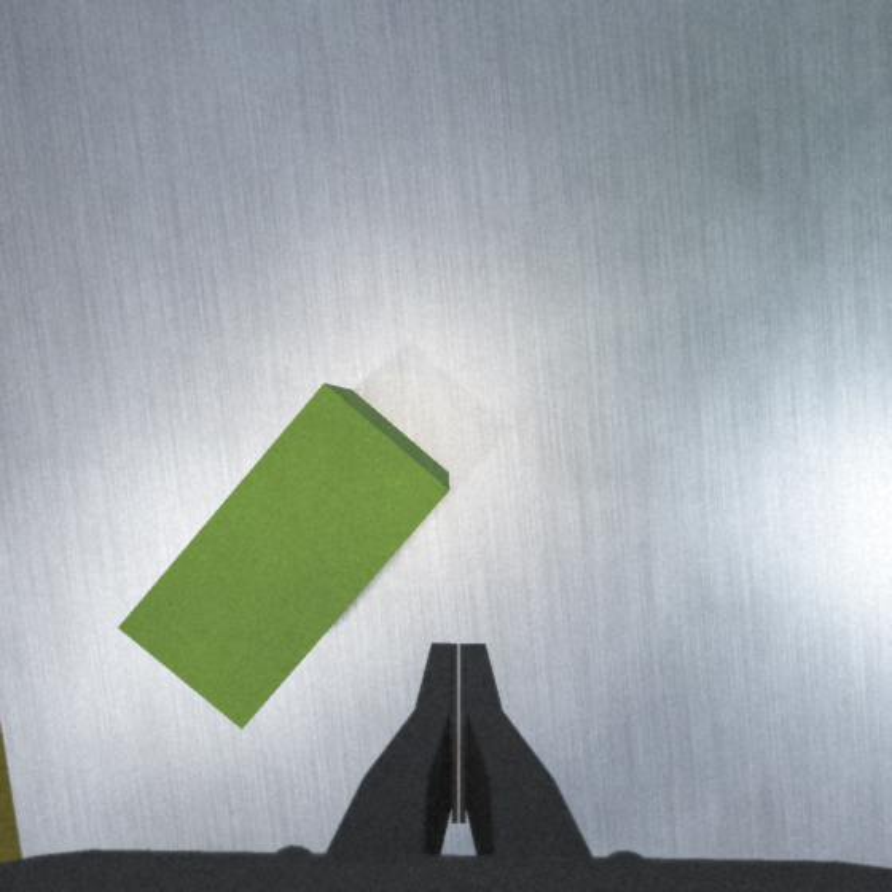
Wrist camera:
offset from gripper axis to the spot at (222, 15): left by 3.9 inches and up by 7.3 inches
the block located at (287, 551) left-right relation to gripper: left
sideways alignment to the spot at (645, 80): right by 3.0 inches
